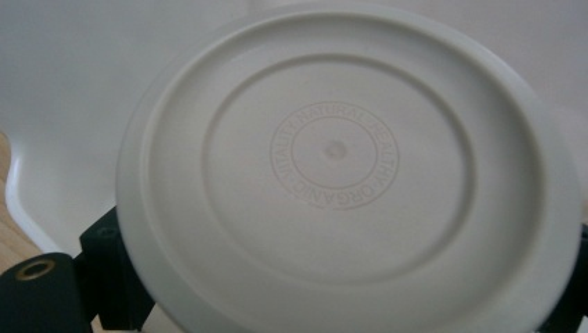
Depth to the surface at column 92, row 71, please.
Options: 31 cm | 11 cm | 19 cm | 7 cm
11 cm
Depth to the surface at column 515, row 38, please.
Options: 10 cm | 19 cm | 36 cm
10 cm
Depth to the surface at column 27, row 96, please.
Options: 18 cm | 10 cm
10 cm
